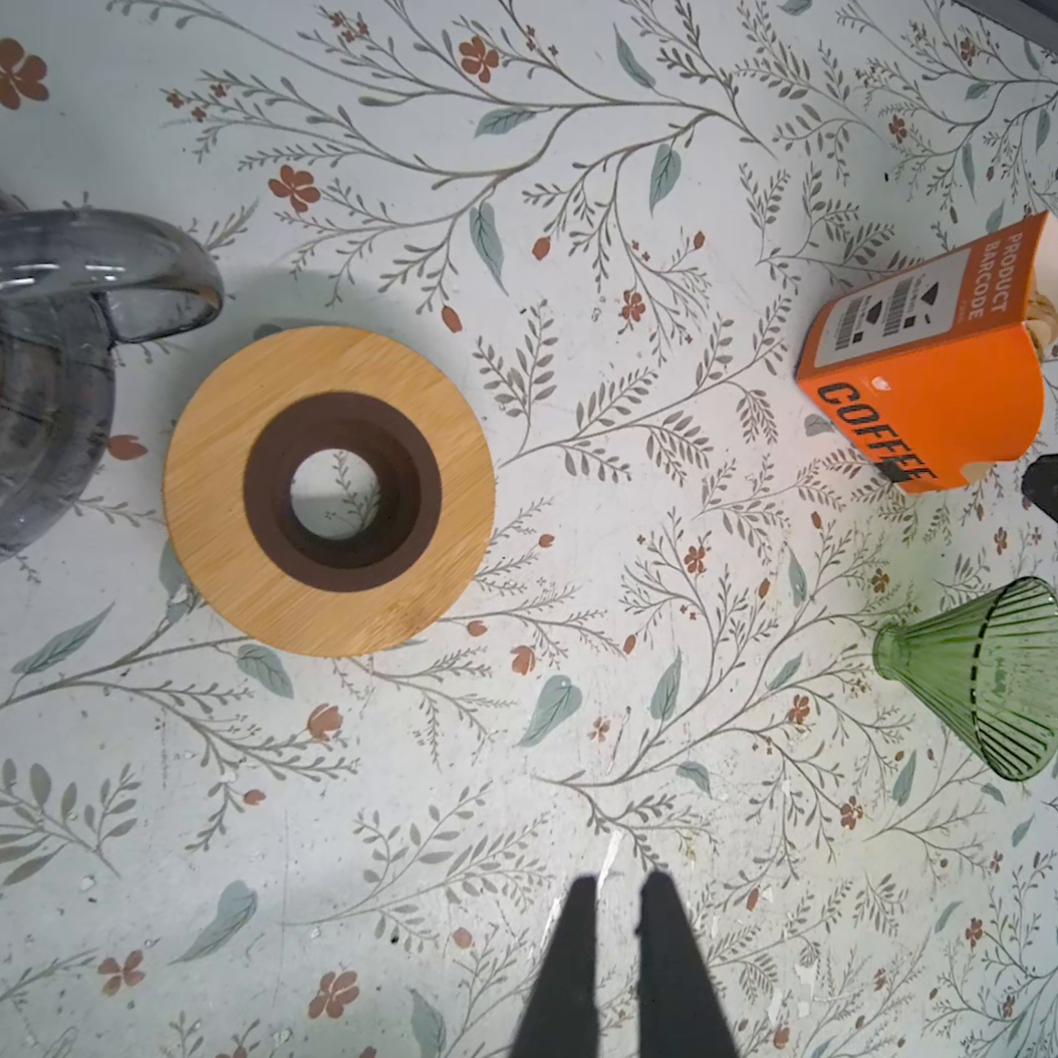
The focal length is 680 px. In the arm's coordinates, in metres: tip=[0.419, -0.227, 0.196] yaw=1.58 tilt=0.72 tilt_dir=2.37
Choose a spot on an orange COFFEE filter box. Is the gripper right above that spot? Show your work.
Orange COFFEE filter box: at (922, 354)
Going straight down, the gripper lands at: (354, 688)
Gap right in the picture ≈ 0.223 m
Gap up in the picture ≈ 0.127 m
Picture right, in the arm's axes = (cos(yaw), sin(yaw)) = (cos(1.58), sin(1.58)) = (-0.009, 1.000)
Picture up, in the arm's axes = (-sin(yaw), cos(yaw)) = (-1.000, -0.009)
Move = gap right · picture right + gap up · picture up = 0.223 · (-0.009, 1.000) + 0.127 · (-1.000, -0.009) = (-0.129, 0.222) m
Target = tip + move = (0.419, -0.227) + (-0.129, 0.222) = (0.290, -0.005) m
Distance to move = √((-0.129)² + 0.222²) = 0.257 m
Lined up (within 0.02 m)? 0.257 ≥ 0.02, so no
